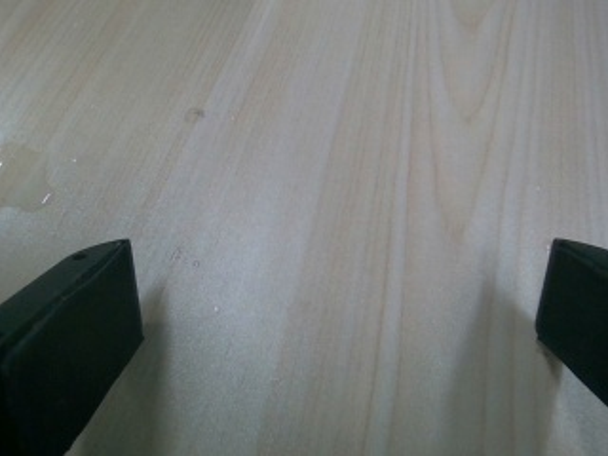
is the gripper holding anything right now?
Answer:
No, there's nothing between its fingers.
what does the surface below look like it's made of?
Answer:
It looks like light wood or a wood-grain laminate.
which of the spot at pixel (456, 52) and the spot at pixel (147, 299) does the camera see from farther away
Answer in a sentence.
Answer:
Of the pair the spot at pixel (456, 52) and the spot at pixel (147, 299), the one farther out is the spot at pixel (456, 52).
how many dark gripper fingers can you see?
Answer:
Two
